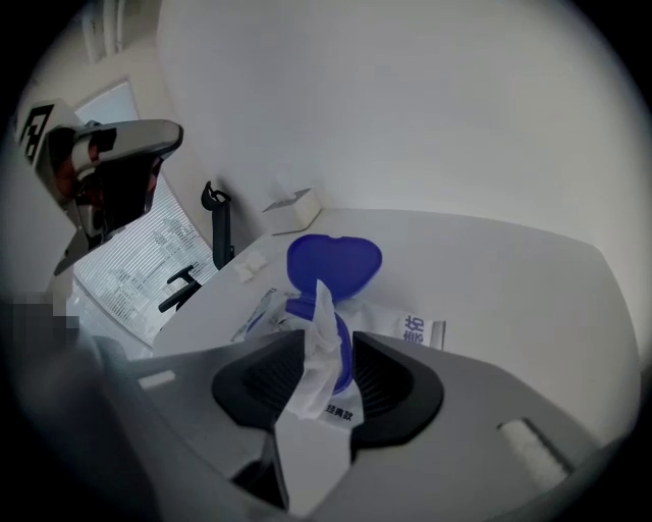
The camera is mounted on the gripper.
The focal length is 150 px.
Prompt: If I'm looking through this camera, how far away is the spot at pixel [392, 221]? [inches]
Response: 11 in.

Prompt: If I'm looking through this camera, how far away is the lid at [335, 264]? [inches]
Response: 6 in.

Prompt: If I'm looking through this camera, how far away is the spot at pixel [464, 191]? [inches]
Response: 8 in.

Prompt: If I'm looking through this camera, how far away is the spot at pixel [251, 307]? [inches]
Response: 9 in.

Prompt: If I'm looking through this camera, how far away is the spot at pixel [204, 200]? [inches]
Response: 30 in.

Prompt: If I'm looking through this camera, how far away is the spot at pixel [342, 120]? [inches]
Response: 9 in.

